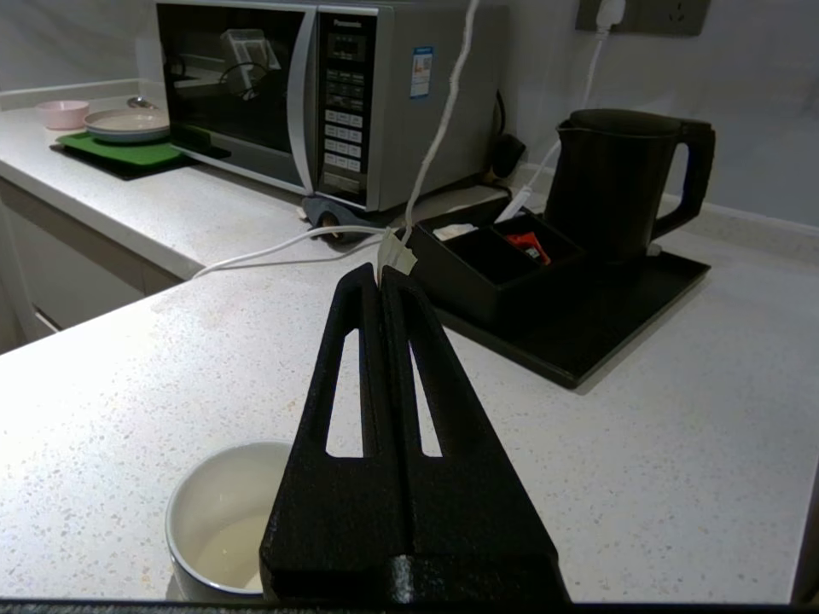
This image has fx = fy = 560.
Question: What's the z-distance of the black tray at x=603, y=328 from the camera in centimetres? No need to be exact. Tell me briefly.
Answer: The depth is 56 cm.

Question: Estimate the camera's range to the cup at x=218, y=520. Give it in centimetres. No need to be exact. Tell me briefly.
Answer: That's 29 cm.

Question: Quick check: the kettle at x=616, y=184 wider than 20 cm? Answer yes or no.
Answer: no

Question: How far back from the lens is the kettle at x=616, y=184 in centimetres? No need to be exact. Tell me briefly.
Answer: Approximately 60 cm.

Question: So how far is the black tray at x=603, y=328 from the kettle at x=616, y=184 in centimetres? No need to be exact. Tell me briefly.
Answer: Just about 16 cm.

